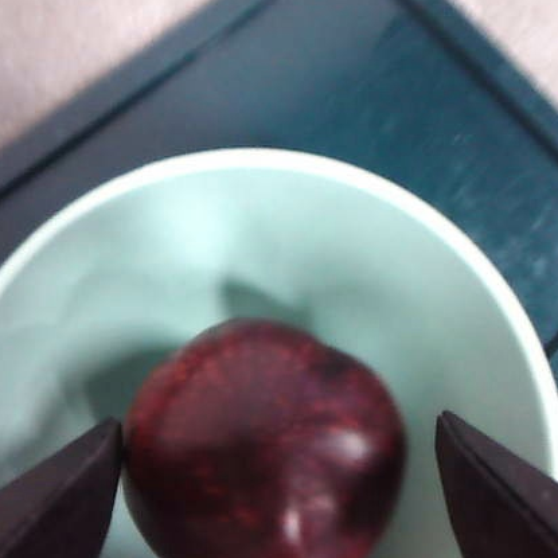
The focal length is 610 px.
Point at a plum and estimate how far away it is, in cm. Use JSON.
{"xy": [265, 460], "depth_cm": 9.7}
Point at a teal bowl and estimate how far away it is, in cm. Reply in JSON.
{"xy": [30, 311], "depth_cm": 12.9}
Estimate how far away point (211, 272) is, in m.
0.165
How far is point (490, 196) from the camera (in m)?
0.198
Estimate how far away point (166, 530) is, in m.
0.103
